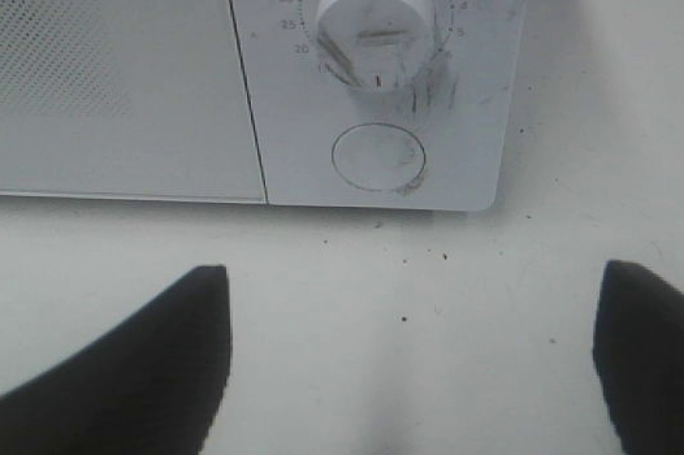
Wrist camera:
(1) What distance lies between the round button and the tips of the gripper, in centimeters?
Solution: From the fingertips, the distance to the round button comes to 13.0 cm.
